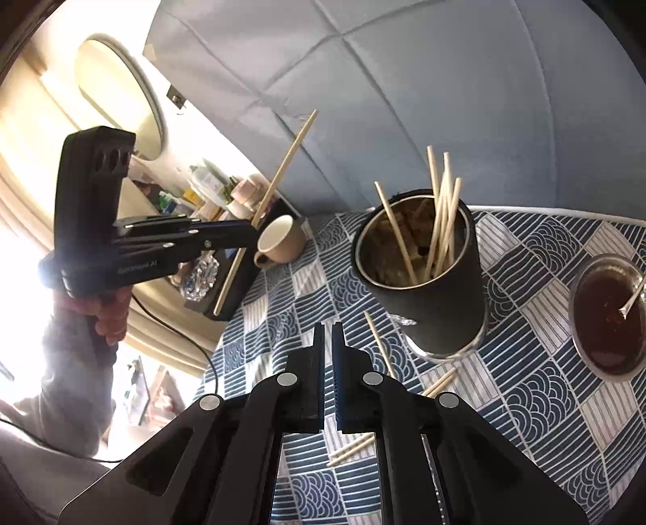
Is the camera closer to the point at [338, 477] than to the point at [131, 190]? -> yes
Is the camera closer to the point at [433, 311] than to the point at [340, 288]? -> yes
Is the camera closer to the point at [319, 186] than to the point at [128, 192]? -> yes
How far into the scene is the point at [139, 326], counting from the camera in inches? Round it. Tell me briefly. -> Roughly 31 inches.
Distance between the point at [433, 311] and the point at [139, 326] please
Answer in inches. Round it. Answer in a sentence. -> I get 41 inches.
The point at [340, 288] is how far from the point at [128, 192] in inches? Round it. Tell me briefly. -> Approximately 39 inches.
